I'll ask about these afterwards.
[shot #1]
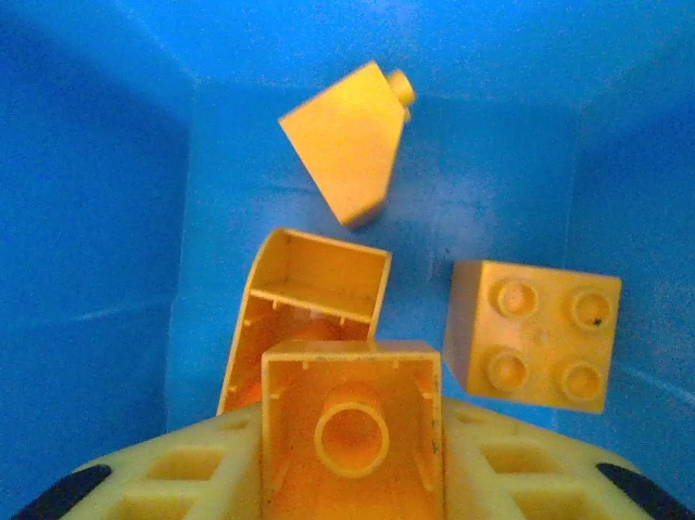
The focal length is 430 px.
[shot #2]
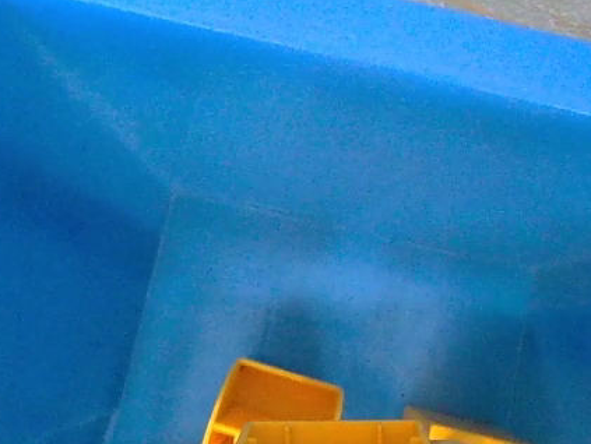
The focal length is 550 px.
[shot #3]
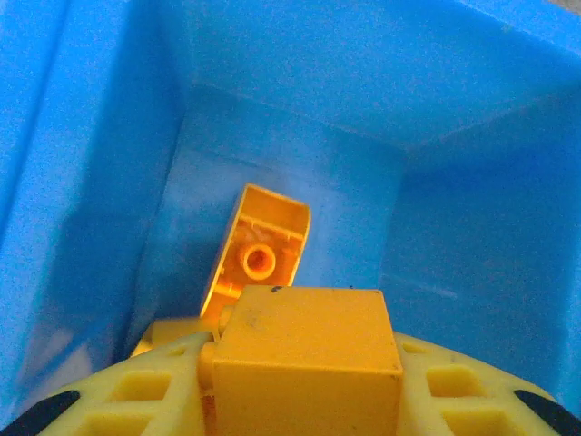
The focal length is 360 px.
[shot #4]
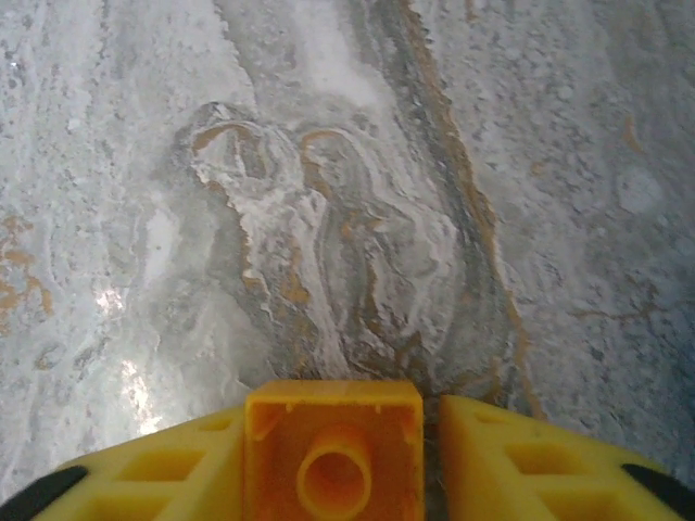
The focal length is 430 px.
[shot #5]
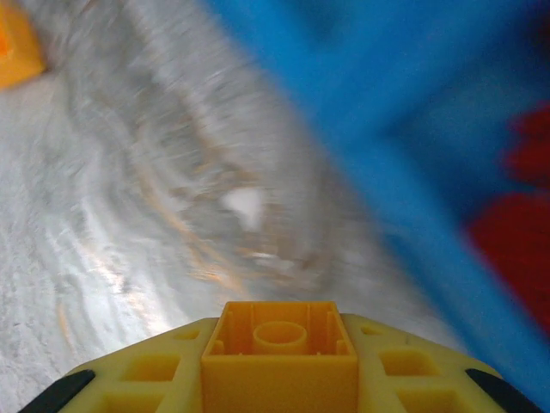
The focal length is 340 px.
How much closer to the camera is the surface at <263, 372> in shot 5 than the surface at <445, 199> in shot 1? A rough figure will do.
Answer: 7 cm
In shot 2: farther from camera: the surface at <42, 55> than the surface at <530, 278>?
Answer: nope
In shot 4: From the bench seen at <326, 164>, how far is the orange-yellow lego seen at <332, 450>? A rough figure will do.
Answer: about 6 cm
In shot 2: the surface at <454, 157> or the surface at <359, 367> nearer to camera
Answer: the surface at <454, 157>
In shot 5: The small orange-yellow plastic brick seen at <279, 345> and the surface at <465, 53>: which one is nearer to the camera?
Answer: the small orange-yellow plastic brick seen at <279, 345>
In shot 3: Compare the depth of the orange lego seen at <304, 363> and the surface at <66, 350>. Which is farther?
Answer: the surface at <66, 350>
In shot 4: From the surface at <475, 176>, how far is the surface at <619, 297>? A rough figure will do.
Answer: about 4 cm
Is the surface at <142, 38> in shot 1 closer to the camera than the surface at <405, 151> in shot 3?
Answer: yep
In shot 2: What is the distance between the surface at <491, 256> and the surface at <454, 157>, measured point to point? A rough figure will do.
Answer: about 8 cm
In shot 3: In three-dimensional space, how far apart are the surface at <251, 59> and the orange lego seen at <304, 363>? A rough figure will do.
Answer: about 13 cm
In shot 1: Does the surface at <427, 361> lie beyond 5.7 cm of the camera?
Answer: yep
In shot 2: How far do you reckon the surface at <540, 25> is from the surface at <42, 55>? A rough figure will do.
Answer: about 17 cm
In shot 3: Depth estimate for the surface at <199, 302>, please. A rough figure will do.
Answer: about 18 cm
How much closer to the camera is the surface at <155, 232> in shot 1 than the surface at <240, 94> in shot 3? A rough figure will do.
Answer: 6 cm
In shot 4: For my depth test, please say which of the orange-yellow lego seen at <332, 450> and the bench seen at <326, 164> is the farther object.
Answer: the bench
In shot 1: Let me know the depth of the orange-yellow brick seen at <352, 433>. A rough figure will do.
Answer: about 9 cm
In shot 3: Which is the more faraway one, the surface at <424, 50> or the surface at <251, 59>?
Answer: the surface at <251, 59>
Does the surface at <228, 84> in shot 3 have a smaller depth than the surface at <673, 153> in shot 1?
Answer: nope
